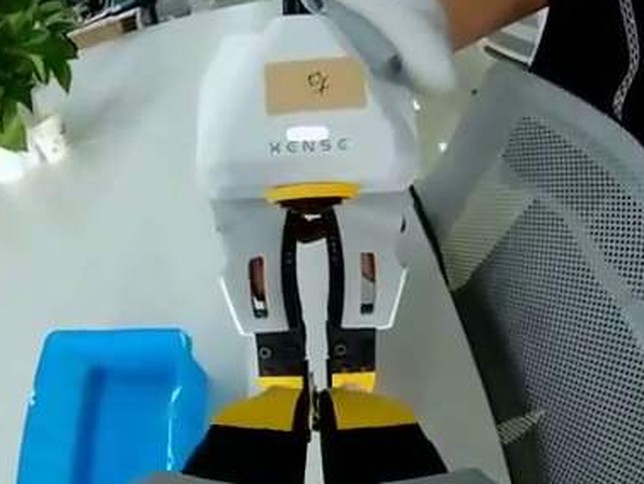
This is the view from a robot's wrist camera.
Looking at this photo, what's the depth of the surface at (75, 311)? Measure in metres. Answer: 0.28 m.
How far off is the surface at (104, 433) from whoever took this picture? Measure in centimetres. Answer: 20 cm.
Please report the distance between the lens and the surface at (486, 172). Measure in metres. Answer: 0.29 m.
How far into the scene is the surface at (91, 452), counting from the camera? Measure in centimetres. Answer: 19 cm.
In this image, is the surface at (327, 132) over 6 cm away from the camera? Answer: Yes.
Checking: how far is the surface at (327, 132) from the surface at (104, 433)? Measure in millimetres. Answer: 257 mm.
